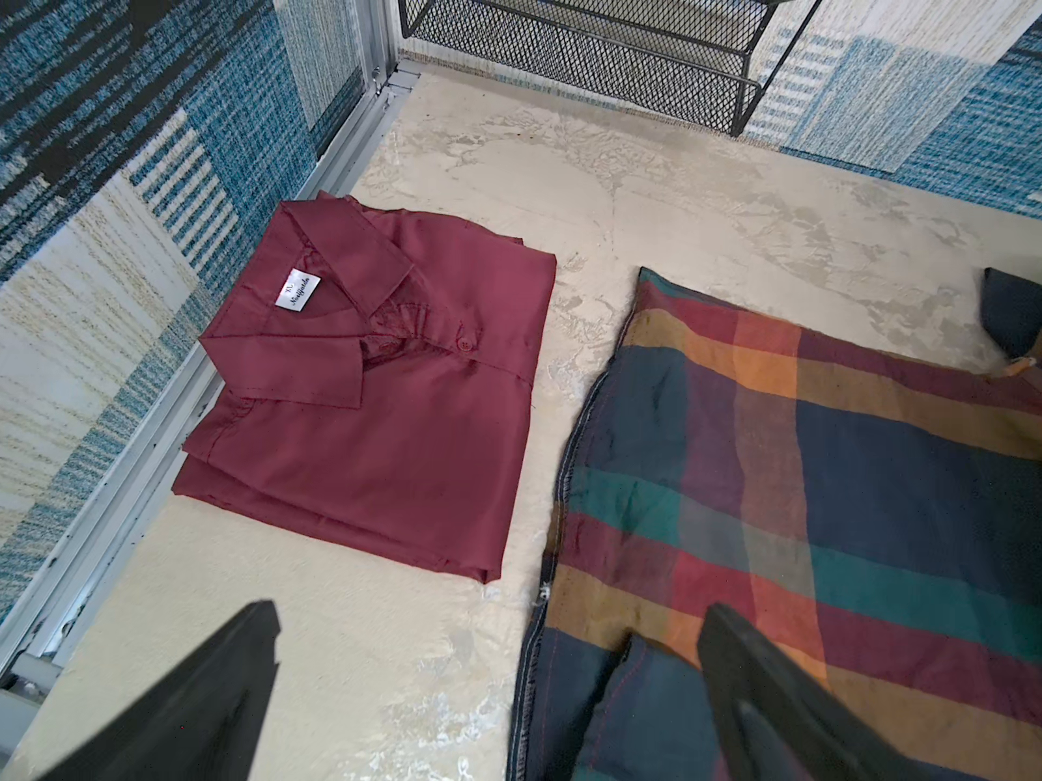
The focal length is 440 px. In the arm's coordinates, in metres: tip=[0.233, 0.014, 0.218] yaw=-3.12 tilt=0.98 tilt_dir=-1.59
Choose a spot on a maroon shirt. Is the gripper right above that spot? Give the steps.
Maroon shirt: at (357, 440)
Spot straight below the gripper: (461, 636)
Error right in the image: about -0.075 m
Error up in the image: about 0.111 m
Image right, in the arm's axes = (cos(yaw), sin(yaw)) = (cos(-3.12), sin(-3.12)) = (-1.000, -0.022)
Image up, in the arm's axes = (-sin(yaw), cos(yaw)) = (0.022, -1.000)
Move = error right * image right + error up * image up = -0.075 * (-1.000, -0.022) + 0.111 * (0.022, -1.000) = (0.077, -0.109) m
Target = tip + move = (0.233, 0.014) + (0.077, -0.109) = (0.310, -0.095) m
Length of the move = sqrt(0.077^2 + (-0.109)^2) = 0.133 m
Lined up (within 0.02 m)? 0.133 >= 0.02, so no
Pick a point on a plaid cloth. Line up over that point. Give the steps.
Plaid cloth: at (900, 506)
Spot straight below the gripper: (461, 636)
Error right in the image: about 0.322 m
Error up in the image: about 0.077 m
Image right, in the arm's axes = (cos(yaw), sin(yaw)) = (cos(-3.12), sin(-3.12)) = (-1.000, -0.022)
Image up, in the arm's axes = (-sin(yaw), cos(yaw)) = (0.022, -1.000)
Move = error right * image right + error up * image up = 0.322 * (-1.000, -0.022) + 0.077 * (0.022, -1.000) = (-0.320, -0.084) m
Target = tip + move = (0.233, 0.014) + (-0.320, -0.084) = (-0.087, -0.070) m
Length of the move = sqrt((-0.320)^2 + (-0.084)^2) = 0.331 m
Lined up already (within 0.02 m)? 0.331 >= 0.02, so no
